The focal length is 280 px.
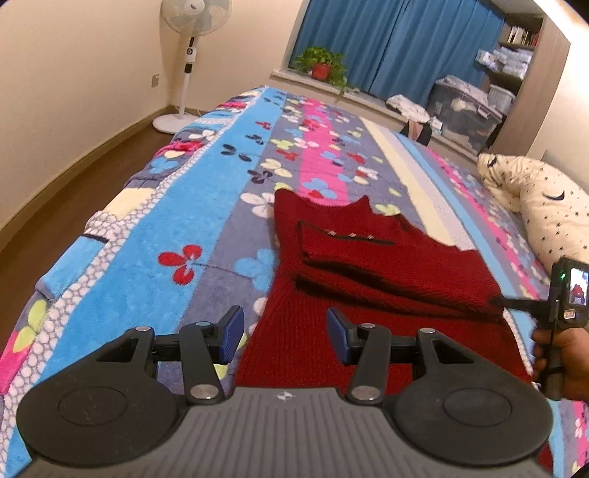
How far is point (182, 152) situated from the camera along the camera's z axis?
20.23 inches

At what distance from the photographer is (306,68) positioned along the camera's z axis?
6.014 feet

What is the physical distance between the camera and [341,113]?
4.207 feet

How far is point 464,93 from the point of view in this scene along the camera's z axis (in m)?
1.608

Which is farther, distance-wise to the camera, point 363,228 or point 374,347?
point 363,228

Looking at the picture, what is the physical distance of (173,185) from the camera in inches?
16.44

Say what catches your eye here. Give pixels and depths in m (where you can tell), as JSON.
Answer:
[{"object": "cream pillow", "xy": [544, 205]}, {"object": "dark red knitted sweater", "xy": [368, 272], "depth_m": 0.348}, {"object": "bed", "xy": [206, 205], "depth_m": 0.410}, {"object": "potted plant", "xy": [322, 64], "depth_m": 1.750}, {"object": "white pedestal fan", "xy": [191, 55], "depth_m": 1.405}]

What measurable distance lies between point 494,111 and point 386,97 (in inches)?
41.21

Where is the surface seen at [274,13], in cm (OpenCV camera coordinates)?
(-8.6, -159.6, 137.0)

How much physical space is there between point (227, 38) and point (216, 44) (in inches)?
3.58

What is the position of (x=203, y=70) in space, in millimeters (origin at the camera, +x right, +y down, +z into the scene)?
(-602, -1263, 1617)

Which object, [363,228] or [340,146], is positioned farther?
[340,146]

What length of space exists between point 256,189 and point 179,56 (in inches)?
68.59

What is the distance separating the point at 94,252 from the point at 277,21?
192.9cm

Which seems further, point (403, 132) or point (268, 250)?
point (403, 132)

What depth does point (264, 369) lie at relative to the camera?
0.768 ft

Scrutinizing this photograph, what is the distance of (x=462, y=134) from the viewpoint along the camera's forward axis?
6.033ft

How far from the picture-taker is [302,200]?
44.3 centimetres
